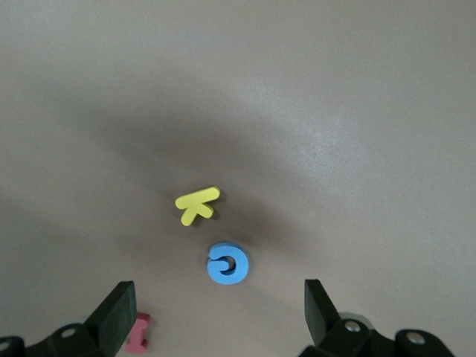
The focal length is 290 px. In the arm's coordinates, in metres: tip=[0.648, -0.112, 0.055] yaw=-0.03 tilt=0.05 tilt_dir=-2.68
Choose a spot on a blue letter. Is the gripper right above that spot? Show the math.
Blue letter: at (227, 263)
Going straight down, the gripper lands at: (227, 250)
Gap right in the image ≈ 0.000 m
Gap up in the image ≈ -0.011 m
Image right, in the arm's axes = (cos(yaw), sin(yaw)) = (cos(-0.03), sin(-0.03)) = (1.000, -0.030)
Image up, in the arm's axes = (-sin(yaw), cos(yaw)) = (0.030, 1.000)
Move = gap right · image right + gap up · image up = 0.000 · (1.000, -0.030) + (-0.011) · (0.030, 1.000) = (0.000, -0.011) m
Target = tip + move = (0.648, -0.112) + (0.000, -0.011) = (0.648, -0.123) m
Length of the move = √(0.000² + (-0.011)²) = 0.011 m
Lined up (within 0.02 m)? 0.011 < 0.02, so yes
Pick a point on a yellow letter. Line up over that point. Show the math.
Yellow letter: at (198, 204)
Going straight down, the gripper lands at: (227, 250)
Gap right in the image ≈ -0.020 m
Gap up in the image ≈ 0.034 m
Image right, in the arm's axes = (cos(yaw), sin(yaw)) = (cos(-0.03), sin(-0.03)) = (1.000, -0.030)
Image up, in the arm's axes = (-sin(yaw), cos(yaw)) = (0.030, 1.000)
Move = gap right · image right + gap up · image up = -0.020 · (1.000, -0.030) + 0.034 · (0.030, 1.000) = (-0.019, 0.035) m
Target = tip + move = (0.648, -0.112) + (-0.019, 0.035) = (0.629, -0.077) m
Length of the move = √((-0.019)² + 0.035²) = 0.040 m
Lined up to begin with (within 0.02 m)? 0.040 ≥ 0.02, so no
